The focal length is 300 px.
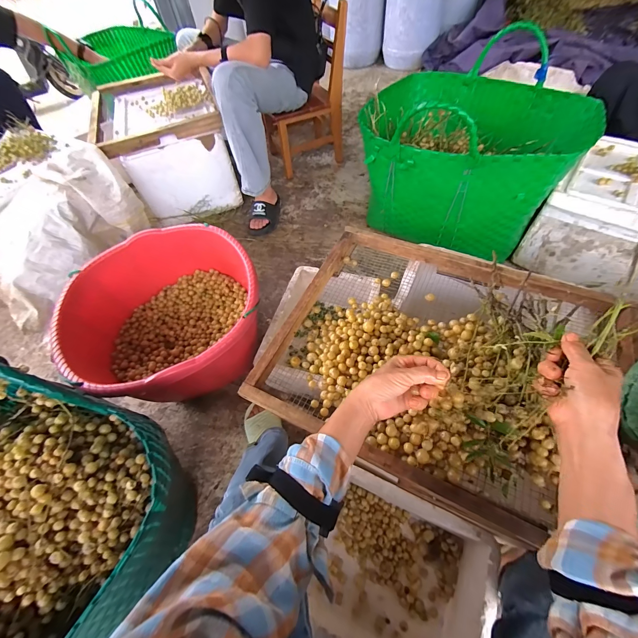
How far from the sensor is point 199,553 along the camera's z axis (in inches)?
10.29

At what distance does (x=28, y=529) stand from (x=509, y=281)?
3.024 feet

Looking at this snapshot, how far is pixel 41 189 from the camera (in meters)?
0.88

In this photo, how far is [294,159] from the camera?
147.2cm

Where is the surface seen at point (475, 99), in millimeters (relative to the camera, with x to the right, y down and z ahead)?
(538, -752, 1014)

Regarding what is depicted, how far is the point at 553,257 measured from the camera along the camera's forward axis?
0.93 metres

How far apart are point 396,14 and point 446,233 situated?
1.78 m

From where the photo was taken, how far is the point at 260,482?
1.072 feet

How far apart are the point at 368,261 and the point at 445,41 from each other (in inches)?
72.41

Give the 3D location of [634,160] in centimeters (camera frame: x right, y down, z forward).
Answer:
(89.4, -45.0, 83.8)

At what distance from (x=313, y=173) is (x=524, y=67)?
0.96m

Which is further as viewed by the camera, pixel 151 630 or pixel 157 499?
pixel 157 499

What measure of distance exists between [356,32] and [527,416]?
239.5cm

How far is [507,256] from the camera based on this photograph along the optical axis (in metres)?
1.00

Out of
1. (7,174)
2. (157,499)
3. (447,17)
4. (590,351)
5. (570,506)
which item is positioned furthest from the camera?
(447,17)

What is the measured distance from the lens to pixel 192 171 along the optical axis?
3.612 ft

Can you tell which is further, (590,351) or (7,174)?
(7,174)

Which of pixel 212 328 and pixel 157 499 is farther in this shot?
pixel 212 328

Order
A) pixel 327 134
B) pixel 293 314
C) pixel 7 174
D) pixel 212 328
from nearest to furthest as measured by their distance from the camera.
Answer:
pixel 293 314 < pixel 212 328 < pixel 7 174 < pixel 327 134

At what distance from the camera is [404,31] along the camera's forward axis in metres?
1.80

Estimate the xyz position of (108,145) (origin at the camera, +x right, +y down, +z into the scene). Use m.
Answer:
(-0.663, -0.548, 0.932)

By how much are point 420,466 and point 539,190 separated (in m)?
0.76

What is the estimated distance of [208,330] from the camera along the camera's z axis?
2.778 feet
